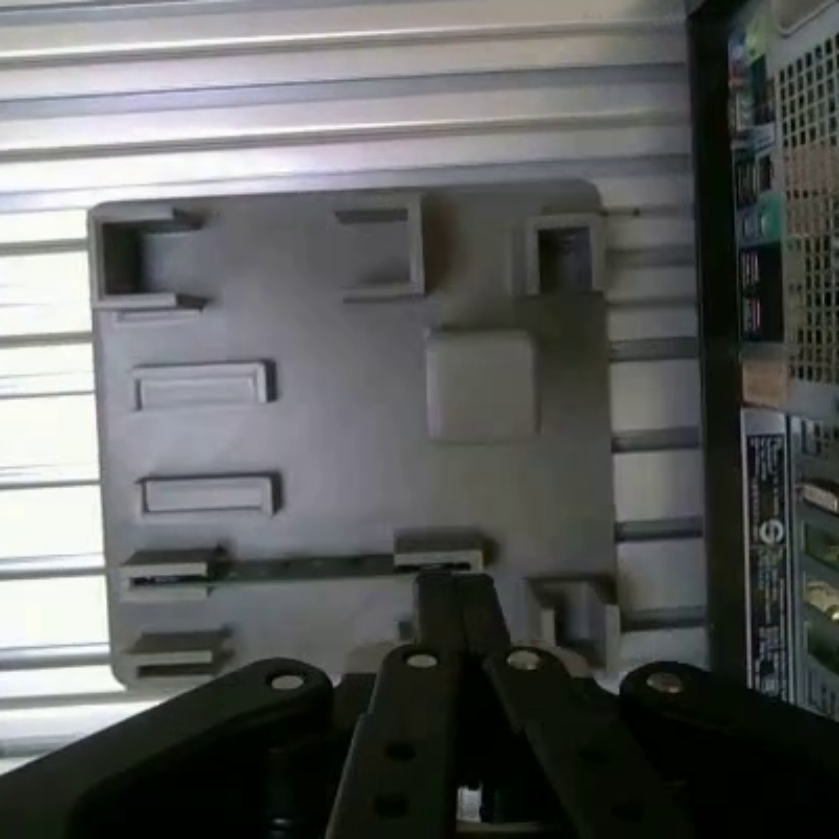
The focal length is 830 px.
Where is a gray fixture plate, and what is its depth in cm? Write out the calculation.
Location: (312, 314)
Opposite edges: (101, 445), (609, 422)
Apparent size = √((609 − 101)² + (445 − 422)²) = 509 px
Physical size ≈ 21.6 cm
Distance = focal length × physical size ÷ apparent size = 830 × 21.6 ÷ 509 = 35.2 cm
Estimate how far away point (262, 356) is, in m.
0.346
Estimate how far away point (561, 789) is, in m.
0.077
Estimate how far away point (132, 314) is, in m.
0.347
